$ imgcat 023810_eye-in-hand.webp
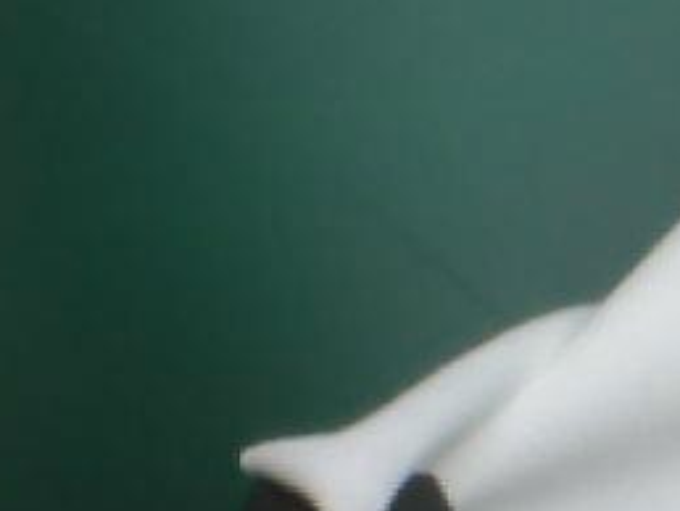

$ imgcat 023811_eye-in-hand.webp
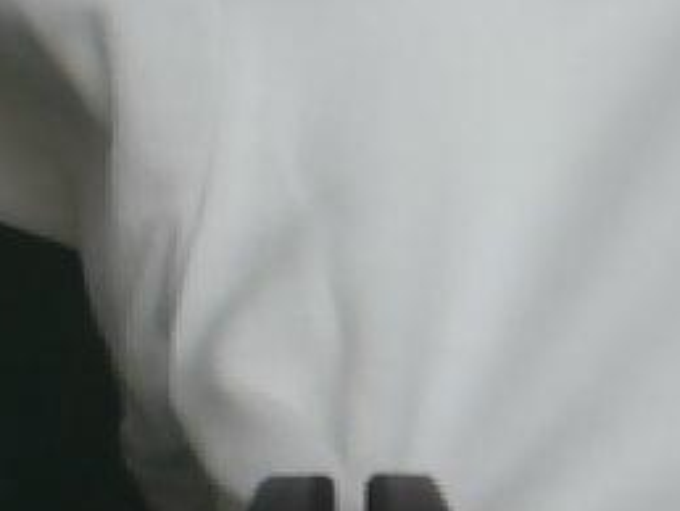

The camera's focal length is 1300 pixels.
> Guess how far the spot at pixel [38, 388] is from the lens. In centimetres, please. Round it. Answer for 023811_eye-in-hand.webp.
~26 centimetres
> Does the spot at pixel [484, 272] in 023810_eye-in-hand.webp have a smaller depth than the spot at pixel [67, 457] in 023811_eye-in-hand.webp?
no
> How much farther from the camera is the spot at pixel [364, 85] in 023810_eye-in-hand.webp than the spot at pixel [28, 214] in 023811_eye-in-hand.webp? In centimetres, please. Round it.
8 centimetres
